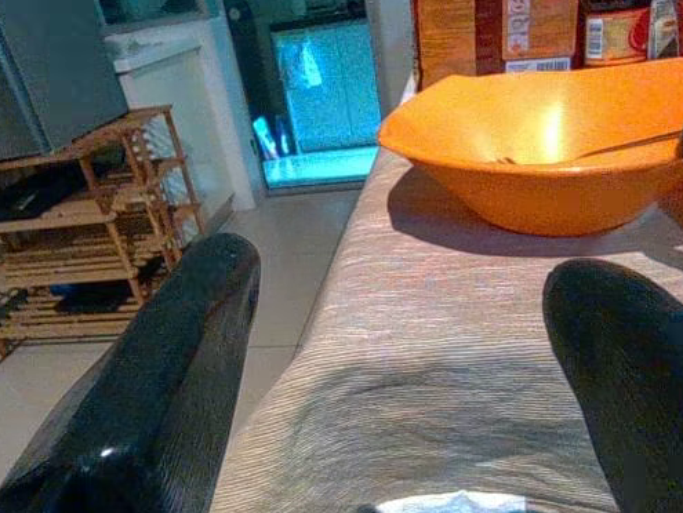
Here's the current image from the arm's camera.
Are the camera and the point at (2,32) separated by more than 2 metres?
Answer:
No
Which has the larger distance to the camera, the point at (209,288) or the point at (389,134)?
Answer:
The point at (389,134)
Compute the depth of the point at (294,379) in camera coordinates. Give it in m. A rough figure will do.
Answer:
0.24 metres
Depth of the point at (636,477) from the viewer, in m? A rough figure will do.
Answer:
0.08 metres
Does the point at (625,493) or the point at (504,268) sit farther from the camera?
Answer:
The point at (504,268)
